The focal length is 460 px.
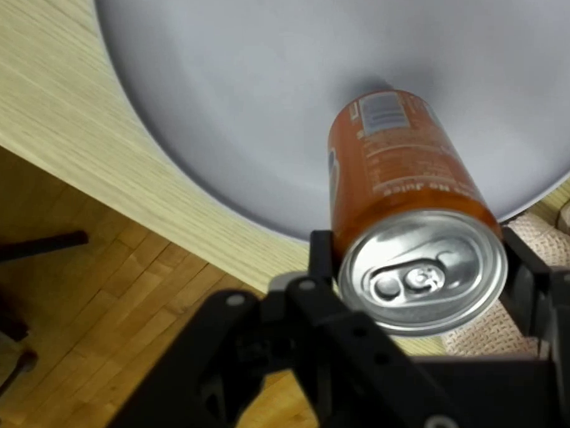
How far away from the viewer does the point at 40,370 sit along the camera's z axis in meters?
1.690

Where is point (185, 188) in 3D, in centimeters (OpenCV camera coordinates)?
(-6.2, -1.6, 29.2)

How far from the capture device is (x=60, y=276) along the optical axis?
1.412 metres

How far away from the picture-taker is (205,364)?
0.095 metres

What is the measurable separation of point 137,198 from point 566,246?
10.42 inches

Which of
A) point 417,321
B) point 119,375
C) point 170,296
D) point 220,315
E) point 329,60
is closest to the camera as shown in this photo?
point 220,315

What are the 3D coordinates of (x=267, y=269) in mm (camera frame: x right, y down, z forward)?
(-11, 39, 322)

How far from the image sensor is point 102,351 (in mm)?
1595

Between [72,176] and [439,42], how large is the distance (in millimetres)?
231

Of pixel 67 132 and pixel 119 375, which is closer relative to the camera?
pixel 67 132

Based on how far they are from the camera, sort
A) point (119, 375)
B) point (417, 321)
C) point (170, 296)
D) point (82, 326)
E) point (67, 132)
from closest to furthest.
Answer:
point (417, 321), point (67, 132), point (170, 296), point (82, 326), point (119, 375)

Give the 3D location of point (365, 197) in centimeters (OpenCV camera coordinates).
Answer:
(2.7, -0.5, 14.8)

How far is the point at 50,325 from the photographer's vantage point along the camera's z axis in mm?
1548

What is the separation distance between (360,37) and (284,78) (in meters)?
0.045

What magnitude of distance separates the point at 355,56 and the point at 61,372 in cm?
178.5

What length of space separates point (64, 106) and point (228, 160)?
0.321ft

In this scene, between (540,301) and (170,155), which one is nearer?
(540,301)

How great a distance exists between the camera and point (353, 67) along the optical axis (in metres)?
0.231

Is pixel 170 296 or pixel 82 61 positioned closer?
pixel 82 61

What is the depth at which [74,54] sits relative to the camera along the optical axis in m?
0.254

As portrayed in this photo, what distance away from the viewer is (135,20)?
0.230 metres

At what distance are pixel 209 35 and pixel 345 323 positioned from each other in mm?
184

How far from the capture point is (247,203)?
0.910 feet
